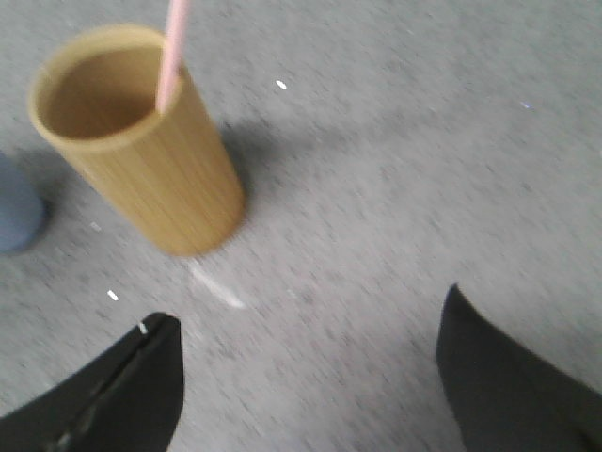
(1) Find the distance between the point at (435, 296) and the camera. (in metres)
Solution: 0.298
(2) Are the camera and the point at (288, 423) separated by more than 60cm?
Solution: no
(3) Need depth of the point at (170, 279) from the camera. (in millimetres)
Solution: 330
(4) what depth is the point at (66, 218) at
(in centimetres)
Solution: 36.8
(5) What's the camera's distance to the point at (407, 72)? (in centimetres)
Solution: 38.9
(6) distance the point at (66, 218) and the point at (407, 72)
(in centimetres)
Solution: 30.1
